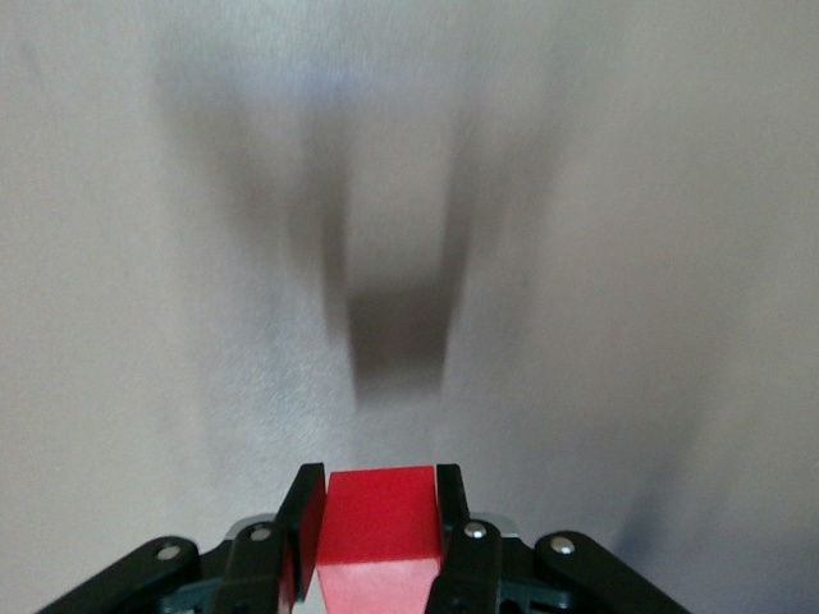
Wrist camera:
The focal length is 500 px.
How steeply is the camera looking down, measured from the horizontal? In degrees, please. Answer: 64
